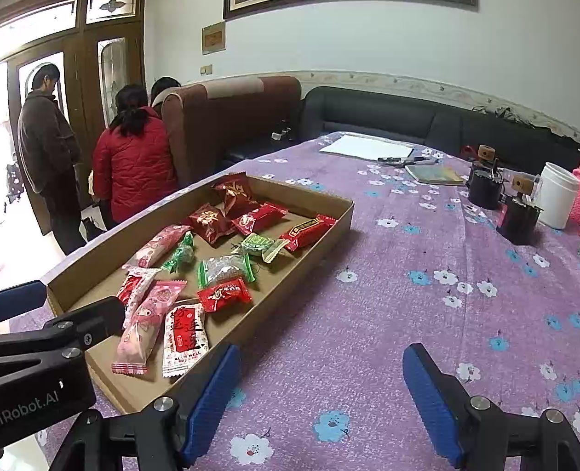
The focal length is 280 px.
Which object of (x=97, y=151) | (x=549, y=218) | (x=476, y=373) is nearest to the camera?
(x=476, y=373)

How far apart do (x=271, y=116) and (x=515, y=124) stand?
4.690ft

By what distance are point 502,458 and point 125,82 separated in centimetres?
358.4

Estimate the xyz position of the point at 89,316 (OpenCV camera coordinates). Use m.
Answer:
(-0.092, 0.033, 0.101)

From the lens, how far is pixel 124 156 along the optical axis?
114.7 cm

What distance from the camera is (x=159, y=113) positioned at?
1.323m

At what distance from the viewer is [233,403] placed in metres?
0.158

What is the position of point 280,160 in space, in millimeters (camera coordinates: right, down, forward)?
(-21, -148, 548)

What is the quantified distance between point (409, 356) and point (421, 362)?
12 mm

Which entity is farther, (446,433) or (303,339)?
(303,339)

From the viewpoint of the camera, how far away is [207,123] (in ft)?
4.346

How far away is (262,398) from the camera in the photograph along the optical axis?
161mm

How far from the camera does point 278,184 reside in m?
0.365

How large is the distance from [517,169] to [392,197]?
122.3 cm

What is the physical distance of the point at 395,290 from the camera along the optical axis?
243 mm

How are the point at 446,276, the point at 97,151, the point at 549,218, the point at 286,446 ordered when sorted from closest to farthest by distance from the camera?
the point at 286,446 → the point at 446,276 → the point at 549,218 → the point at 97,151

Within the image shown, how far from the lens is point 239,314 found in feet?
0.725

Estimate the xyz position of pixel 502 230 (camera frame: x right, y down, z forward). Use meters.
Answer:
(0.291, -0.017, 0.313)

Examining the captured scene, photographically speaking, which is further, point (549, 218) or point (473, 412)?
point (549, 218)

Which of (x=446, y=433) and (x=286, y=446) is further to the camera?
(x=286, y=446)

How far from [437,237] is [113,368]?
0.365m

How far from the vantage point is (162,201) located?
41.2cm

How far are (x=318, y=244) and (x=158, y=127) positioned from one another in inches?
52.41
